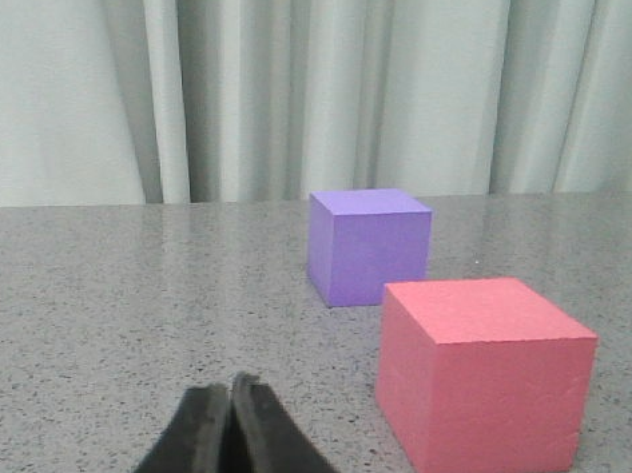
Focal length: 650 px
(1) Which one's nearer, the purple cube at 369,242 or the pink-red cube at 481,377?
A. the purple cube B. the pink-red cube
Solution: B
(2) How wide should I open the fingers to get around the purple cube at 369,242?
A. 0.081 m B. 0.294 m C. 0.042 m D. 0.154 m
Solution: A
